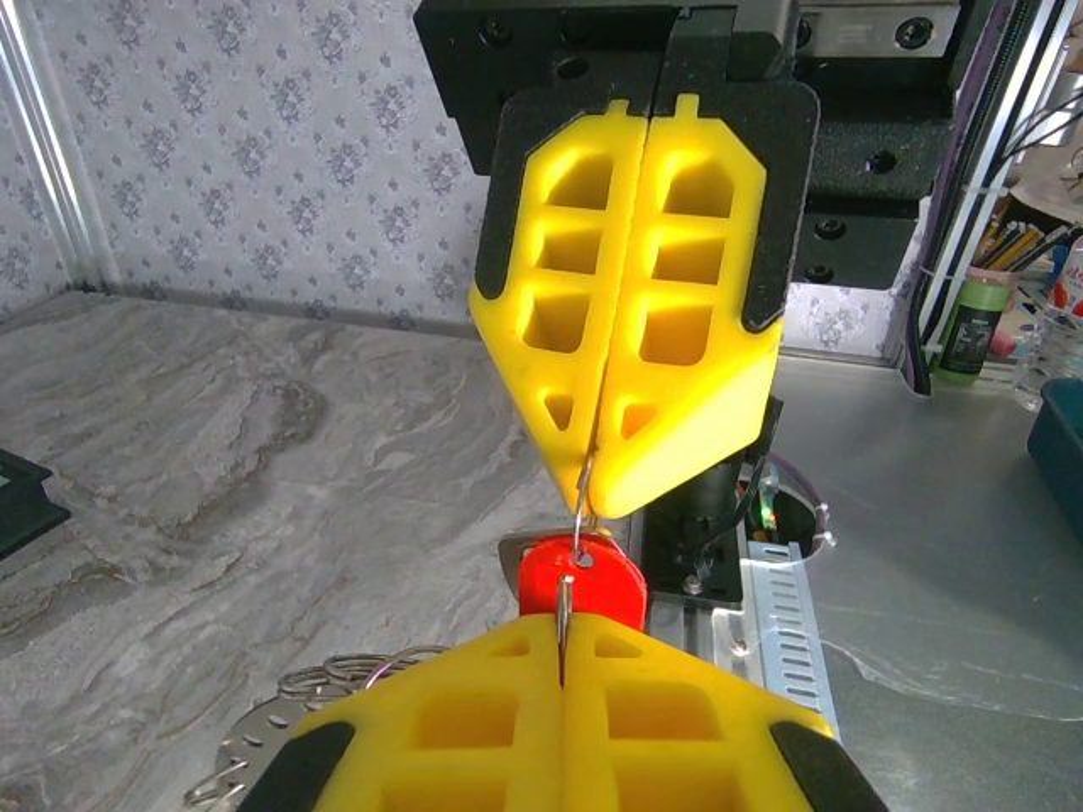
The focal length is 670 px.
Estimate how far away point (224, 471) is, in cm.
53.9
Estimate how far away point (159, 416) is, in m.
0.598
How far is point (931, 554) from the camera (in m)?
0.501
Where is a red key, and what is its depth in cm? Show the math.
Pixel: (611, 587)
Endpoints: (519, 569), (645, 586)
Span in the image = √((645 − 519)² + (586 − 569)²) = 127 px
True span ≈ 1.9 cm
Depth = focal length × true span / span in the image = 670 × 1.9 / 127 = 10.0 cm
